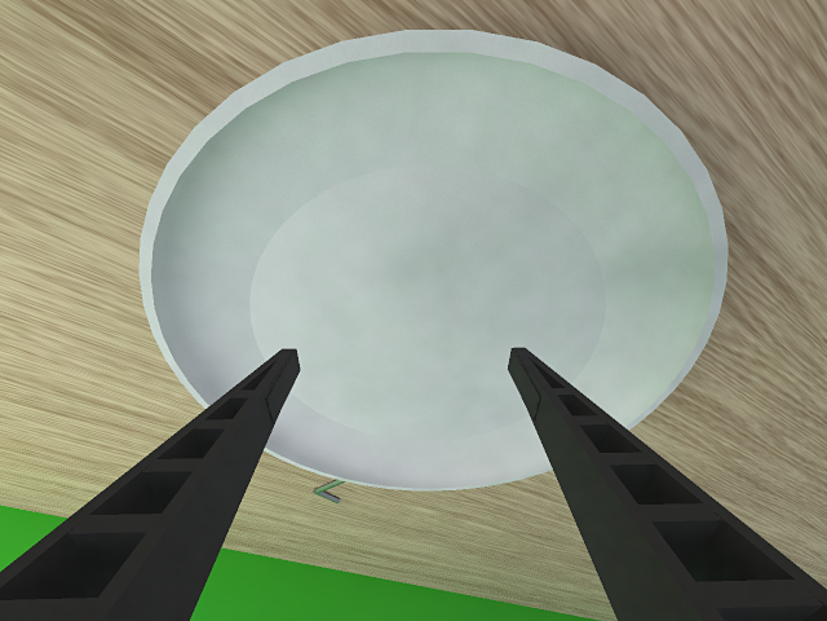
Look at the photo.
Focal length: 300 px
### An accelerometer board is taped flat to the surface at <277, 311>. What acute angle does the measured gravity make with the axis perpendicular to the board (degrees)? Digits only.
0

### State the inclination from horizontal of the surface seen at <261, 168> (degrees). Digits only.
26

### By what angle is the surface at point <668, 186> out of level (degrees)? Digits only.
45

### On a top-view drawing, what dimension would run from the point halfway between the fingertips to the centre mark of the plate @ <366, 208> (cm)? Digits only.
3.8

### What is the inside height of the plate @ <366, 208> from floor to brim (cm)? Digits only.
2.1

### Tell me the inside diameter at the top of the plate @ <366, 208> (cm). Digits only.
26.4

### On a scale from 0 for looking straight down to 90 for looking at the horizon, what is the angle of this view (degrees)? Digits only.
36

